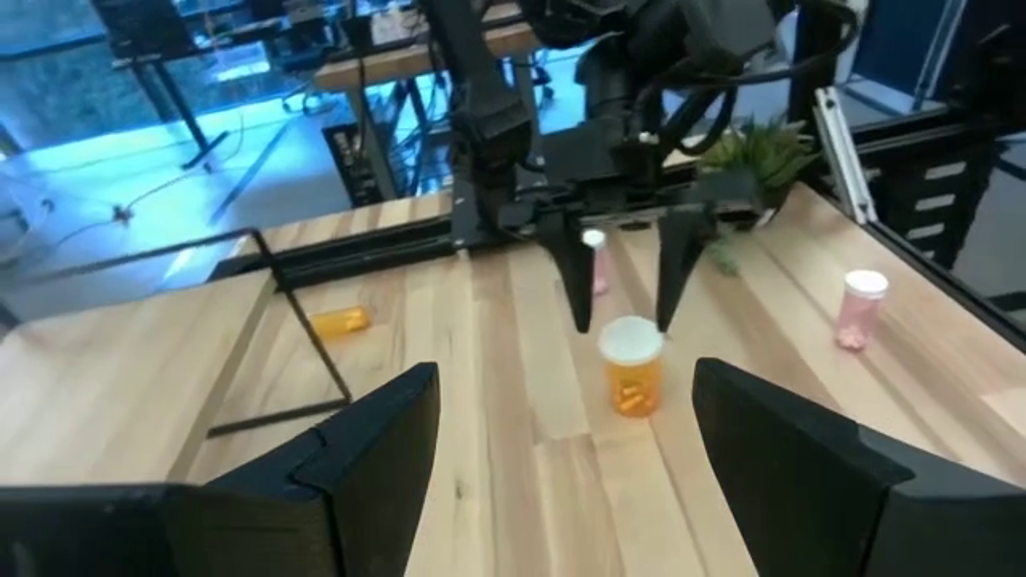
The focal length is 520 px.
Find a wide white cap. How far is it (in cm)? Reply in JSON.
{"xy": [629, 337], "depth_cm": 37.1}
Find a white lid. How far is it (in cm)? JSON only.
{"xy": [868, 282], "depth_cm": 37.8}
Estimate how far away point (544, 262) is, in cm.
58.6
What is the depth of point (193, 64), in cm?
364.4
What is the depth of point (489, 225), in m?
0.619
